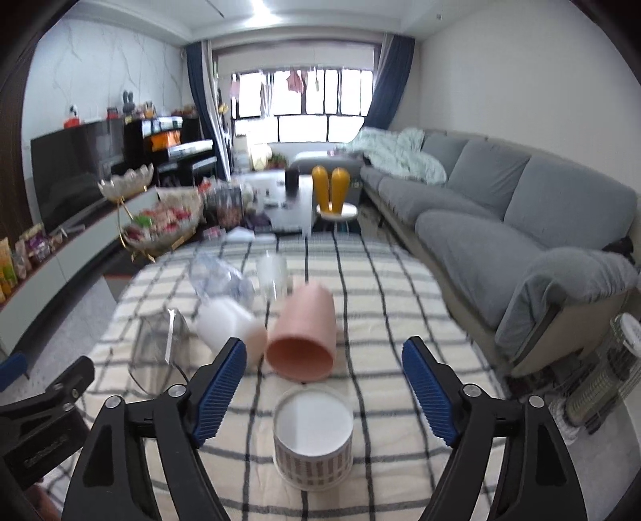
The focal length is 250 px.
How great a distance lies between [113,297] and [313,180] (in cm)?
114.7

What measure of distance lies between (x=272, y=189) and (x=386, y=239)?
872 mm

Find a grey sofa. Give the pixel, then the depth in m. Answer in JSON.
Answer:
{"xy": [501, 225], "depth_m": 1.008}

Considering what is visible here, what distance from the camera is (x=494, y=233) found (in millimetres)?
866

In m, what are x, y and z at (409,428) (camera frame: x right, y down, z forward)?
(0.087, 0.155, 0.206)

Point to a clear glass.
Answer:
(160, 349)

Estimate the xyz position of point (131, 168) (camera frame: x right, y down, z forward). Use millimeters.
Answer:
(-1896, -1056, 1704)

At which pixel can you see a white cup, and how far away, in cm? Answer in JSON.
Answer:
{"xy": [230, 325], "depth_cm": 24.5}

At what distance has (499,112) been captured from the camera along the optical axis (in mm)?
1258

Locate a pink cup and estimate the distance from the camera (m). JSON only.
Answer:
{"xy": [303, 333], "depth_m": 0.227}

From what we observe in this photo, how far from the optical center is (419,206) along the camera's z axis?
1.170 meters

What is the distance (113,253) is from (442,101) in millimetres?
3571

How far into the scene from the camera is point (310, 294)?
0.293 metres

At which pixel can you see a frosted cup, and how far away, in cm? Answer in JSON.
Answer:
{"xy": [273, 275], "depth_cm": 36.4}

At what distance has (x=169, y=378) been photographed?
23.8 centimetres

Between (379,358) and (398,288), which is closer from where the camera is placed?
(379,358)

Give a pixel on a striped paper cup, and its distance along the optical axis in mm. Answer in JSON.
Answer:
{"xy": [313, 435], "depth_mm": 125}

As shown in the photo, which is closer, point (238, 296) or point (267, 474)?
point (267, 474)

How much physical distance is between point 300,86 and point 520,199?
3853 mm

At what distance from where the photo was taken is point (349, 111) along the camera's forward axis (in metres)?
3.784

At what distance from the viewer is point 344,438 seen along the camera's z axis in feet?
0.407

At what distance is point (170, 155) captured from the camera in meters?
1.813

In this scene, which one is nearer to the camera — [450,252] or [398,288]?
[398,288]
